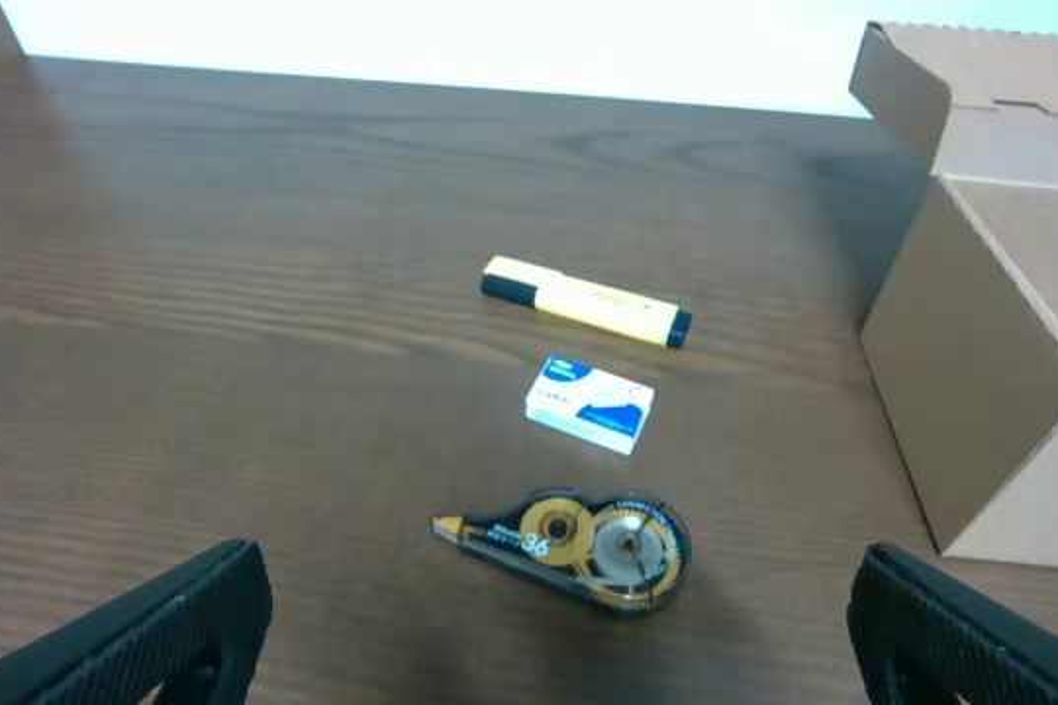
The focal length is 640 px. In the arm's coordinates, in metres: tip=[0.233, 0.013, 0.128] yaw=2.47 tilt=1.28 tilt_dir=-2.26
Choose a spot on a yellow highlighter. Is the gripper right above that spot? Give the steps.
Yellow highlighter: pixel (649, 320)
Where the gripper would land: below the image
Offset right in the image ≈ 0.055 m
Offset up in the image ≈ 0.211 m
Image right, in the arm's axes = (cos(yaw), sin(yaw)) = (cos(2.47), sin(2.47)) = (-0.783, 0.622)
Image up, in the arm's axes = (-sin(yaw), cos(yaw)) = (-0.622, -0.783)
Move = offset right × image right + offset up × image up = 0.055 × (-0.783, 0.622) + 0.211 × (-0.622, -0.783) = (-0.174, -0.131) m
Target = tip + move = (0.233, 0.013) + (-0.174, -0.131) = (0.059, -0.118) m
Length of the move = √((-0.174)² + (-0.131)²) = 0.218 m
Lined up (within 0.02 m)? 0.218 ≥ 0.02, so no
